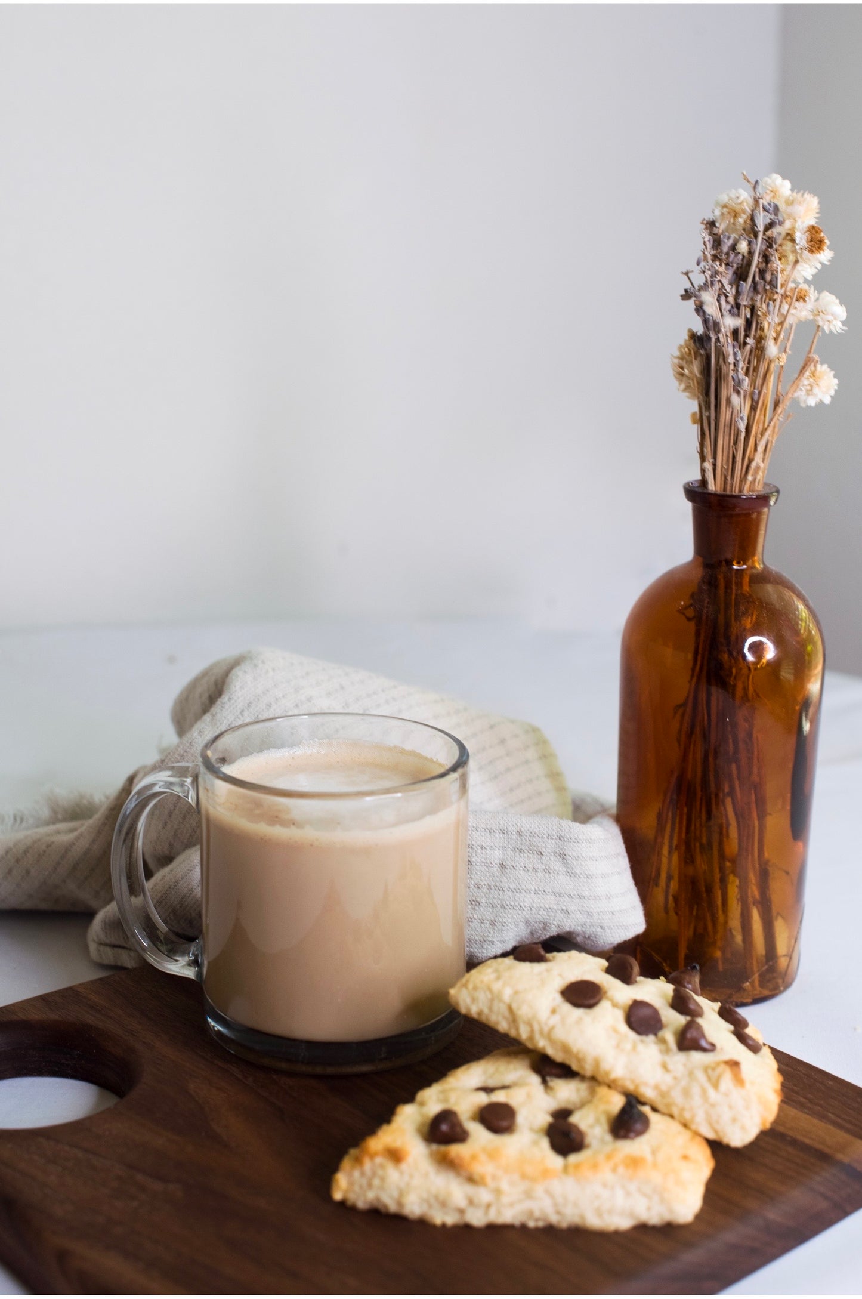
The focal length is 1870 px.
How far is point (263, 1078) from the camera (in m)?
0.606
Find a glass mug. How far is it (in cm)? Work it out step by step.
Pixel: (317, 887)
Edge pixels: (301, 716), (333, 1072)
Size in the image = sqrt((333 - 301)^2 + (1072 - 716)^2) = 357 px
Physical size: about 11.7 cm
Distance = focal length * physical size / size in the image = 1870 * 11.7 / 357 = 61.3 cm
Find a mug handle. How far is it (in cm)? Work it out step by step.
Pixel: (136, 875)
Edge pixels: (147, 775), (157, 968)
Size in the image = sqrt((157 - 147)^2 + (968 - 775)^2) = 193 px
Physical size: about 6.9 cm
Distance = focal length * physical size / size in the image = 1870 * 6.9 / 193 = 66.9 cm
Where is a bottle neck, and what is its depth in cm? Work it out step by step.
Pixel: (730, 525)
Edge pixels: (686, 495), (763, 540)
Size in the image = sqrt((763 - 686)^2 + (540 - 495)^2) = 89 px
Physical size: about 3.3 cm
Distance = focal length * physical size / size in the image = 1870 * 3.3 / 89 = 69.3 cm
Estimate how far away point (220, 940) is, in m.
0.621
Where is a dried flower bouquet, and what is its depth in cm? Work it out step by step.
Pixel: (728, 624)
Edge pixels: (709, 987), (768, 175)
Size in the image = sqrt((768 - 709)^2 + (987 - 175)^2) = 814 px
Physical size: about 29.2 cm
Distance = focal length * physical size / size in the image = 1870 * 29.2 / 814 = 67.1 cm
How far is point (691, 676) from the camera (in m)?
0.670
